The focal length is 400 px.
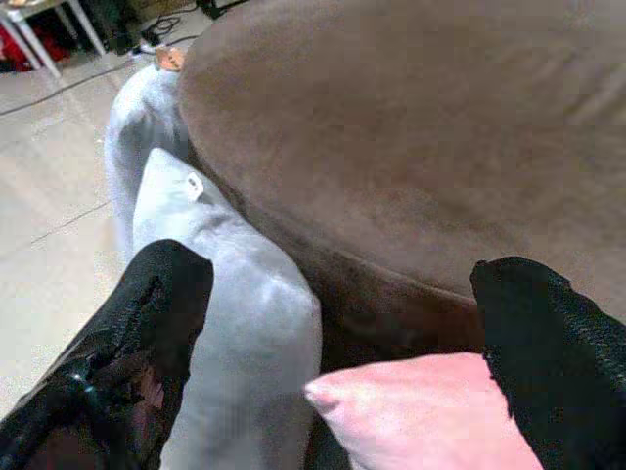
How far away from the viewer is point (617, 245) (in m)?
0.219

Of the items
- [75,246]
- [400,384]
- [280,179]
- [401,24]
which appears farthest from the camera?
[75,246]

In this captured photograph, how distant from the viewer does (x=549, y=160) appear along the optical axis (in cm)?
25.0

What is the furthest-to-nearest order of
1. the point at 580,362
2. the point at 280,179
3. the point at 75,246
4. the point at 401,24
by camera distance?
the point at 75,246, the point at 401,24, the point at 280,179, the point at 580,362

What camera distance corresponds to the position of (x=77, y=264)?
83.2 centimetres

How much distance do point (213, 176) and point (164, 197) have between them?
0.047 metres

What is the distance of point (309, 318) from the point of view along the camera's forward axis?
248mm

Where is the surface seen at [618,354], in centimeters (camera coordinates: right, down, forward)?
(4.8, 1.9, 6.1)

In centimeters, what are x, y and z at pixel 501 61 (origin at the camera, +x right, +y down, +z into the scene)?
(15.0, -13.5, 31.1)

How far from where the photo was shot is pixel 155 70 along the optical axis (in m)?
0.533

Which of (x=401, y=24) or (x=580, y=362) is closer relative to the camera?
(x=580, y=362)

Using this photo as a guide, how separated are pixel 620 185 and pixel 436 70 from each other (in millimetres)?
155

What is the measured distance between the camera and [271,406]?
300 mm

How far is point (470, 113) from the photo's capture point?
0.282 m

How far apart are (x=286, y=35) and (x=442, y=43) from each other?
0.155m

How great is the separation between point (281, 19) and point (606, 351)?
0.445 metres

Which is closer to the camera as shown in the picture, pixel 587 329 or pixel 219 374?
pixel 587 329

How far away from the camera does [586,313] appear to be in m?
0.070

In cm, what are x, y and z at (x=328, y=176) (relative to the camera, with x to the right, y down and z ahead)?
(1.2, -4.0, 28.2)

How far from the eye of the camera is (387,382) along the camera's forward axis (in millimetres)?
235

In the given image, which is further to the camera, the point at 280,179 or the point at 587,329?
the point at 280,179

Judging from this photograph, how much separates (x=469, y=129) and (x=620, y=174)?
92 mm

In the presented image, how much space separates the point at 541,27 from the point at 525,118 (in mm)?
125
